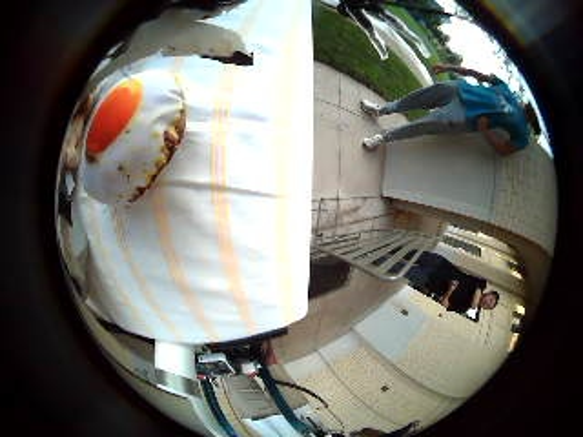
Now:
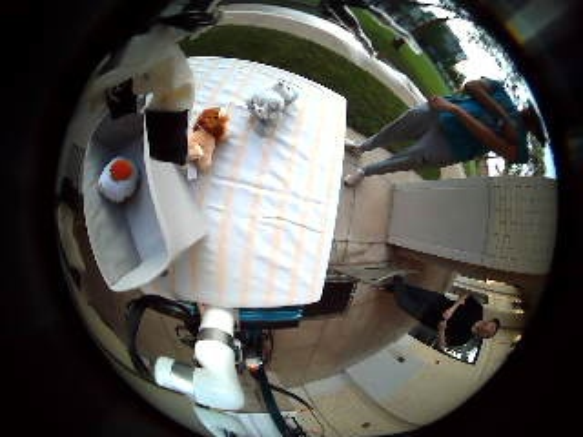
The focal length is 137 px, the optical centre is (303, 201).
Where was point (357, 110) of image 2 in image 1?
[335, 47]
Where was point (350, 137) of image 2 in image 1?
[329, 76]
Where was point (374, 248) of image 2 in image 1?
[369, 203]
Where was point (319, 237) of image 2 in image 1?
[273, 202]
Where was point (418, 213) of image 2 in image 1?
[415, 163]
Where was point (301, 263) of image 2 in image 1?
[244, 262]
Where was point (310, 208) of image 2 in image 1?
[236, 137]
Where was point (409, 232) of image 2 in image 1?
[406, 183]
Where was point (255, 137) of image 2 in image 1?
out of view
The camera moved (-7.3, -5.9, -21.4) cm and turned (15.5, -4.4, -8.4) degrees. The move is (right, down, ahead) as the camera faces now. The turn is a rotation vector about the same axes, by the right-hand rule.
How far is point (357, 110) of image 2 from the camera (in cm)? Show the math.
In image 1: (335, 47)
Lens distortion: too large to triangulate
Depth ≈ 134.0 cm
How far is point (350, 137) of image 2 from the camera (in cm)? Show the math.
In image 1: (329, 76)
Lens distortion: too large to triangulate
Depth ≈ 130.5 cm
